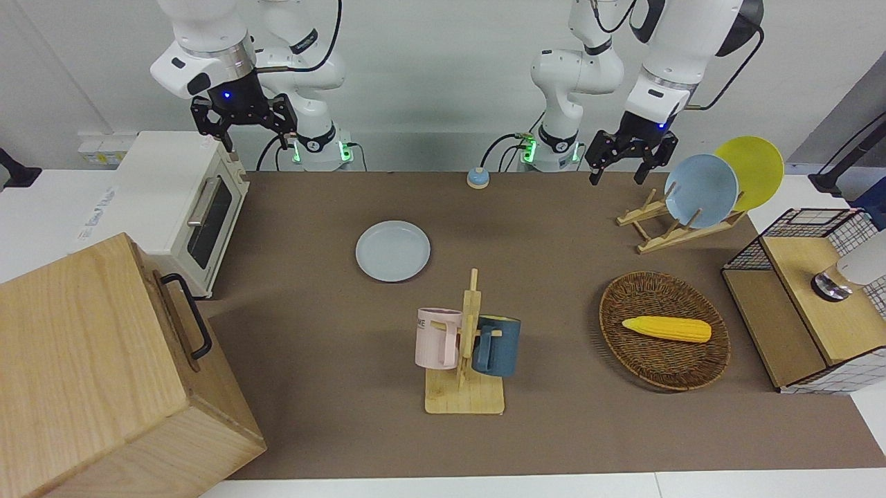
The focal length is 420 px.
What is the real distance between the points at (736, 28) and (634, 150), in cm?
21.4
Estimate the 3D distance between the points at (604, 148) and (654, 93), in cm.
12.1
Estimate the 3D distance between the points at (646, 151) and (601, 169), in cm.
7.6
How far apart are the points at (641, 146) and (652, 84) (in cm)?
12.8
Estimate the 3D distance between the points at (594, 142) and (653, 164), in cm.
12.7
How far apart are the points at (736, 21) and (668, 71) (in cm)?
13.4
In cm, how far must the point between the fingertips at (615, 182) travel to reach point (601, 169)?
6.5
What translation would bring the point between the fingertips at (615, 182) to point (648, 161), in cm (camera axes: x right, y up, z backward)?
4.0, 2.9, 4.9
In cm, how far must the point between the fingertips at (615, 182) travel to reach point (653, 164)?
7.1
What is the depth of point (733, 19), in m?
0.555
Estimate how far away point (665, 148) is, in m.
0.742
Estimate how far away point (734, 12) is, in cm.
54.7
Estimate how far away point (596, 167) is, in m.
0.752
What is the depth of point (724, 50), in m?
0.660
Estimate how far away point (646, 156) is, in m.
0.740
